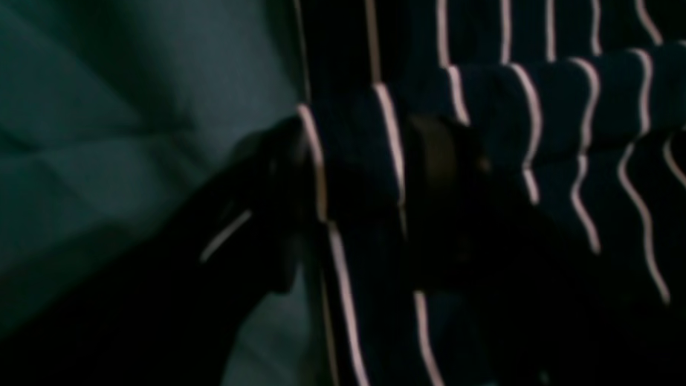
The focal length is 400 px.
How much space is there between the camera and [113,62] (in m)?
0.136

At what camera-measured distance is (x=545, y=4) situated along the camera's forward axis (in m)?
0.155

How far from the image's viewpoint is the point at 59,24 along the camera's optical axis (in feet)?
0.438

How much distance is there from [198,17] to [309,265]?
95 millimetres

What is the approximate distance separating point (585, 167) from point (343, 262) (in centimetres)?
10.5

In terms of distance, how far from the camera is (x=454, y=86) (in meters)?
0.134

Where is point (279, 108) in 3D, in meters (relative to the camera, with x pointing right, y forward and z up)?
(-0.022, 0.146, 0.031)

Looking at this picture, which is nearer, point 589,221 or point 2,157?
point 2,157

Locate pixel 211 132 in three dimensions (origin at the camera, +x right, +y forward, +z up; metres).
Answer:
(-0.045, 0.142, 0.021)

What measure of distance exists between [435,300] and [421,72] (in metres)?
0.082

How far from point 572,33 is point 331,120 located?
0.114 m

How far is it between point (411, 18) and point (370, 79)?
0.026m

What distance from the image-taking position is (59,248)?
13.5cm

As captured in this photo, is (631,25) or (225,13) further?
(631,25)

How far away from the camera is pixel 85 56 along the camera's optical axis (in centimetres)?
13.5

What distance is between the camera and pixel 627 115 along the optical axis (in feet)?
0.507

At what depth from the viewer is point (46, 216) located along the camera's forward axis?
0.135 m

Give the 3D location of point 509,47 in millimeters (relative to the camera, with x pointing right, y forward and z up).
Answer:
(64, 150, 56)

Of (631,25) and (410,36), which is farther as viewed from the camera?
(631,25)

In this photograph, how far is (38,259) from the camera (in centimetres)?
13.5
